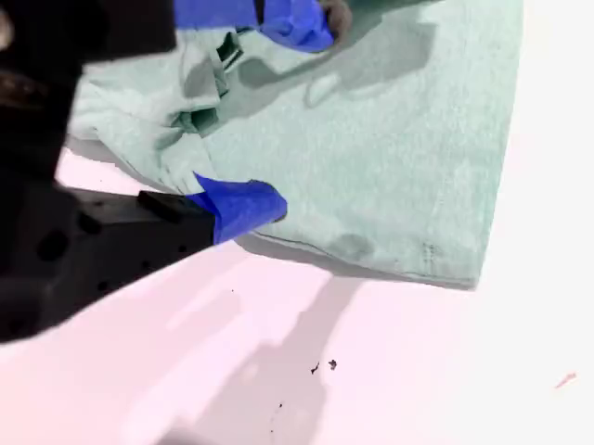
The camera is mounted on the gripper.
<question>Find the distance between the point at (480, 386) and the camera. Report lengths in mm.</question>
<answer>Approximately 101 mm</answer>
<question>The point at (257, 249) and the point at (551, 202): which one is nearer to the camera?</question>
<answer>The point at (551, 202)</answer>
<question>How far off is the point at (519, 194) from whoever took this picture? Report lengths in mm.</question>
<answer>Approximately 119 mm</answer>
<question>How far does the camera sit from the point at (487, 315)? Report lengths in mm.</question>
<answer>Approximately 108 mm</answer>
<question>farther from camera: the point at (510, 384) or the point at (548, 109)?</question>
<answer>The point at (548, 109)</answer>
